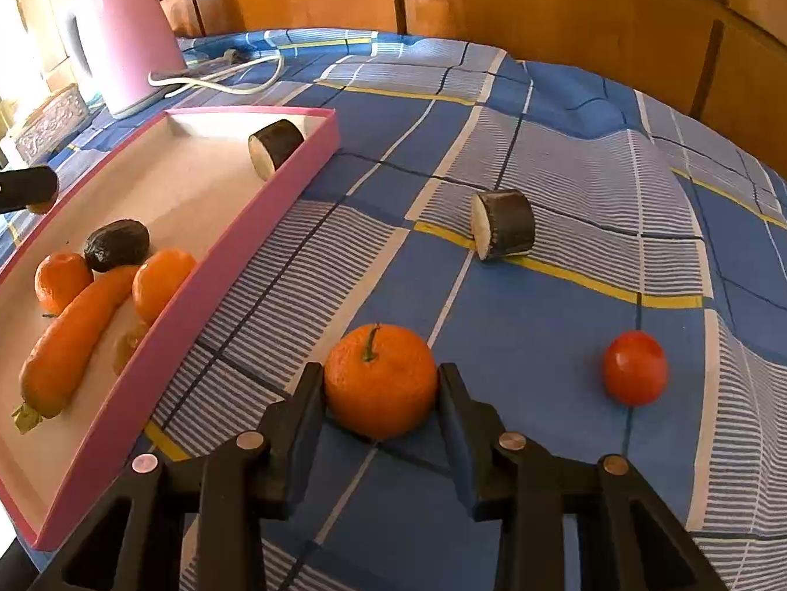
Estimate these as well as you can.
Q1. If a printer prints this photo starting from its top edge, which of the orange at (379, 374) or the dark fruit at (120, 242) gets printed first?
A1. The dark fruit

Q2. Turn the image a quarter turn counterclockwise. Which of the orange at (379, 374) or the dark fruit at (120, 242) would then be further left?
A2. The dark fruit

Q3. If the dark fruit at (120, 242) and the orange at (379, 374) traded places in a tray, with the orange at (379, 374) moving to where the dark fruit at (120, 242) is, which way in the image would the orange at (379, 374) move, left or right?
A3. Left

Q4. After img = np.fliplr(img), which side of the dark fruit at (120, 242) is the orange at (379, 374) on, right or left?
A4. Left

